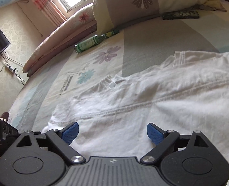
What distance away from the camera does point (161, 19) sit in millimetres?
420

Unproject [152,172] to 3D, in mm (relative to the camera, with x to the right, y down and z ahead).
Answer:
(18, 36, 44)

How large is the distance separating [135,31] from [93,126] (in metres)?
0.407

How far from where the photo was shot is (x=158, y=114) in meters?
0.164

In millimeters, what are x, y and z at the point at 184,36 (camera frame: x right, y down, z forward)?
(197, -161, 272)

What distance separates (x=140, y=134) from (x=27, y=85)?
3.959 feet

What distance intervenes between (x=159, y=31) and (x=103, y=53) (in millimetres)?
221

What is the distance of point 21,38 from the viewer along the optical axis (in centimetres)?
163.4

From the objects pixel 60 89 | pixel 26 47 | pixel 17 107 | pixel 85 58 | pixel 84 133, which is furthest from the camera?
pixel 26 47

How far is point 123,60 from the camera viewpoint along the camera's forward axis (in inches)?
13.10

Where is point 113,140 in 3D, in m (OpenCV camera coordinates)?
(-0.001, 0.071, 0.172)

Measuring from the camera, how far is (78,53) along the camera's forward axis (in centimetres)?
60.2

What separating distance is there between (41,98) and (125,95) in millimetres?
433

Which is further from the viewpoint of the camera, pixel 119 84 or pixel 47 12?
pixel 47 12

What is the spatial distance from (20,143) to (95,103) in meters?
0.196

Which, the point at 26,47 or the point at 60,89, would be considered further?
the point at 26,47

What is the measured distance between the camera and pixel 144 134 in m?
0.156

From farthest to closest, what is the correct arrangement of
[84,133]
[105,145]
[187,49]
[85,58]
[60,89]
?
[85,58]
[60,89]
[187,49]
[84,133]
[105,145]

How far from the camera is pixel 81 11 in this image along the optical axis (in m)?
0.690

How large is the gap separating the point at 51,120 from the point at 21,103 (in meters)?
0.626

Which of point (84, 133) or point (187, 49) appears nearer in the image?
point (84, 133)

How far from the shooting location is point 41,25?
2.016m

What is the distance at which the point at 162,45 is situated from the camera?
11.45 inches
